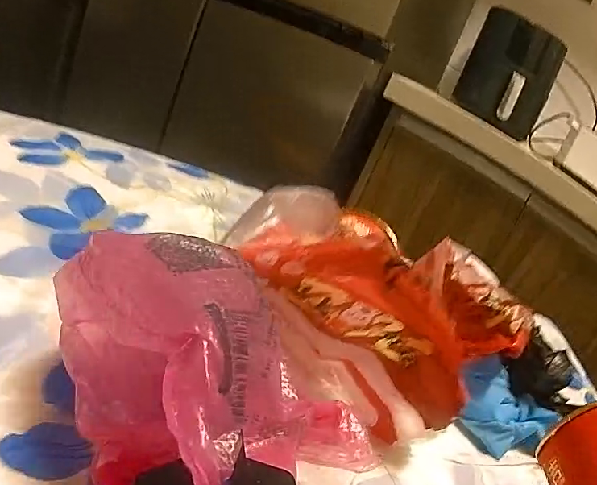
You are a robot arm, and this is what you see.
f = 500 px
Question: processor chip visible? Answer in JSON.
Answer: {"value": false}

